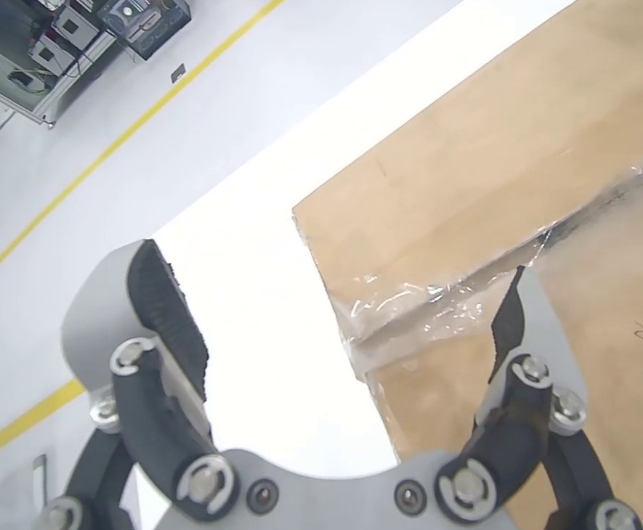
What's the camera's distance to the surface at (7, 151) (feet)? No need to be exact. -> 11
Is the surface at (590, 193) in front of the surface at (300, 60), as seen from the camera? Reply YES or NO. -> YES.
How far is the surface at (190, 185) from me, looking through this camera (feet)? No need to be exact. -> 6
